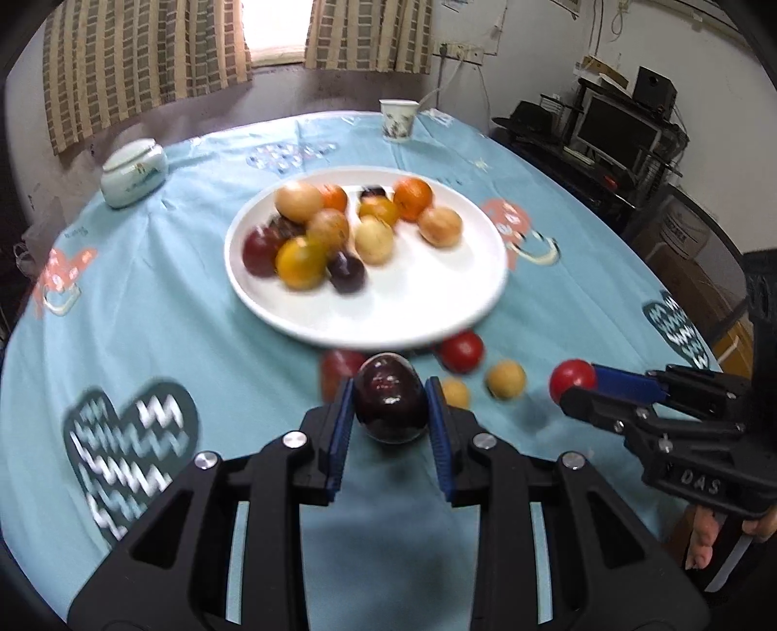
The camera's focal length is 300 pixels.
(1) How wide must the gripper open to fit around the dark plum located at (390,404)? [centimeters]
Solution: 2.7 cm
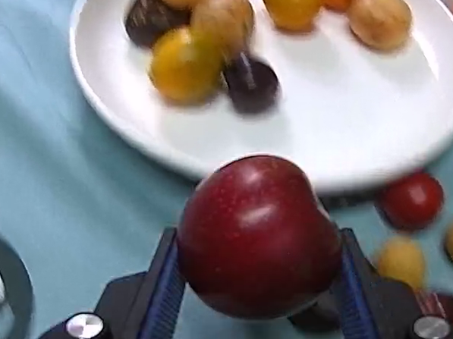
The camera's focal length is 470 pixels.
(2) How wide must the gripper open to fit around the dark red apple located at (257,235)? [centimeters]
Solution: 3.7 cm
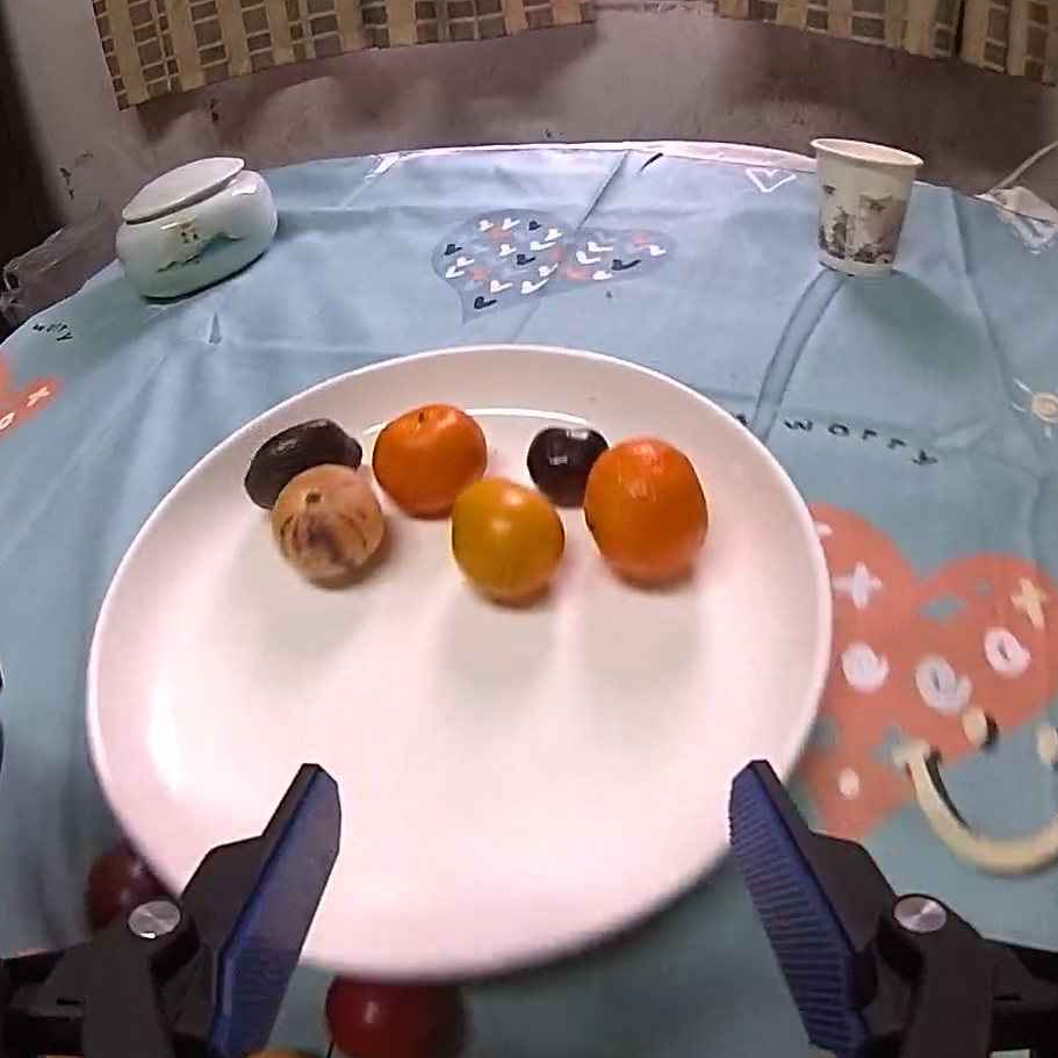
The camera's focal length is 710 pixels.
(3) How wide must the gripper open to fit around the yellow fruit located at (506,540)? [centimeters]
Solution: 4.1 cm
